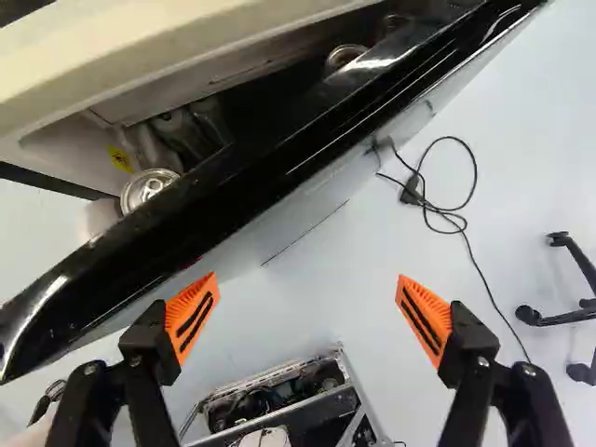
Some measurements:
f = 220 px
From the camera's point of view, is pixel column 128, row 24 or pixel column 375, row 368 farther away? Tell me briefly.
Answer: Pixel column 375, row 368 is deeper.
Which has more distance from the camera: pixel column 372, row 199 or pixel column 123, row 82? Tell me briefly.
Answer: Pixel column 372, row 199 is further away.
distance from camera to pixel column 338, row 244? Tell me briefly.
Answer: 925 millimetres, roughly.
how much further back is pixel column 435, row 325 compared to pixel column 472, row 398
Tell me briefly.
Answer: Around 37 millimetres deeper.
